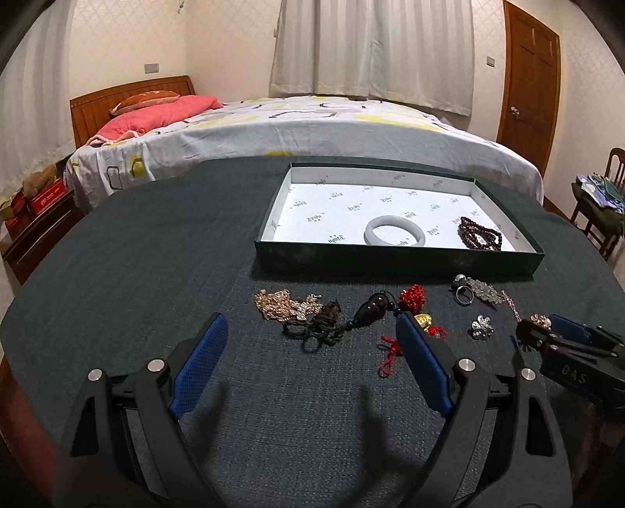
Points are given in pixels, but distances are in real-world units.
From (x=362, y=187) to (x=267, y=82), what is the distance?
74.41 inches

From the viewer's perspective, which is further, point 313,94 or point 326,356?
point 313,94

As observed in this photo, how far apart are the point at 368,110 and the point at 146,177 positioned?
908 mm

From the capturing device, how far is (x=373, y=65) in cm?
139.2

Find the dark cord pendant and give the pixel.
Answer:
(365,312)

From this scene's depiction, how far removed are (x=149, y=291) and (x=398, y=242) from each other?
0.876 feet

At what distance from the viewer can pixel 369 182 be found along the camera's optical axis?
1.200 ft

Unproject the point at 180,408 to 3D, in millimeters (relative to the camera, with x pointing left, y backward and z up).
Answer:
(42, -55, -49)

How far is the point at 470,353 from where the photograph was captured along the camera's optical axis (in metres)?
0.147

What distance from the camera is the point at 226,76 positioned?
1.598 metres

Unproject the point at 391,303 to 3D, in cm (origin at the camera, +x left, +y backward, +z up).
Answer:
(-6.3, -18.5, -4.1)

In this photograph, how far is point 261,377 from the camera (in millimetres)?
142

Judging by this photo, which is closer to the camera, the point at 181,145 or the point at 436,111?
the point at 181,145

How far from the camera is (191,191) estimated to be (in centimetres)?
37.4

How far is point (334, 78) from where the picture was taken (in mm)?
1492

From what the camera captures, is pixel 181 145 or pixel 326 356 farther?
pixel 181 145

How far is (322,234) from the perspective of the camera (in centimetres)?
26.5

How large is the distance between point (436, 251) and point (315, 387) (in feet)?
0.482
